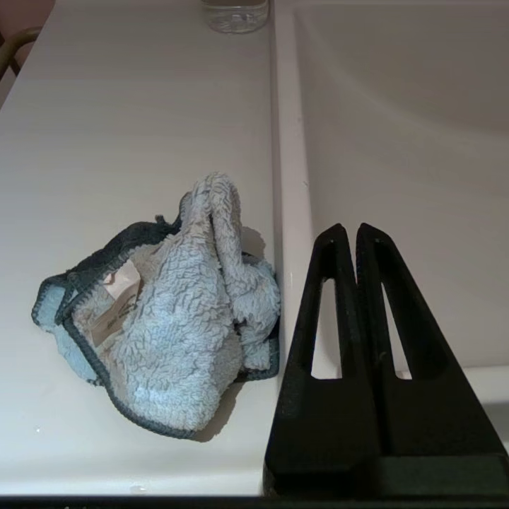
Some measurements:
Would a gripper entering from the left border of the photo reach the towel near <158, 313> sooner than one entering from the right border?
yes

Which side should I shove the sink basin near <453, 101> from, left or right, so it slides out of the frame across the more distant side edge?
right

